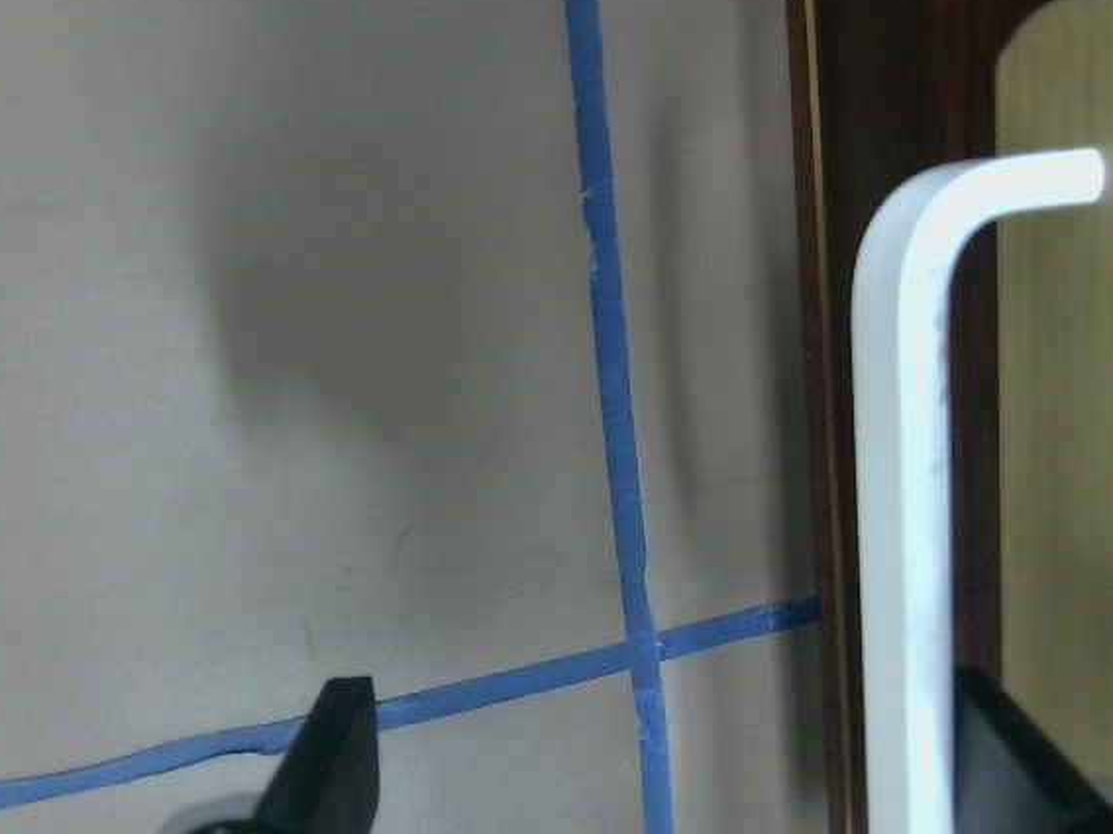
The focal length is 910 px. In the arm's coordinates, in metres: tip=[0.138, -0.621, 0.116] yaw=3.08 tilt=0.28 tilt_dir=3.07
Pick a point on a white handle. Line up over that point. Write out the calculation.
White handle: at (927, 220)
Where the gripper would land: (510, 513)
Offset right in the picture ≈ 0.042 m
Offset up in the picture ≈ 0.081 m
Picture right, in the arm's axes = (cos(yaw), sin(yaw)) = (cos(3.08), sin(3.08)) = (-0.998, 0.062)
Picture up, in the arm's axes = (-sin(yaw), cos(yaw)) = (-0.062, -0.998)
Move = offset right × picture right + offset up × picture up = 0.042 × (-0.998, 0.062) + 0.081 × (-0.062, -0.998) = (-0.047, -0.078) m
New position = tip + move = (0.138, -0.621) + (-0.047, -0.078) = (0.091, -0.699) m
Distance to move = √((-0.047)² + (-0.078)²) = 0.091 m
Already lined up (within 0.02 m)? 0.091 ≥ 0.02, so no
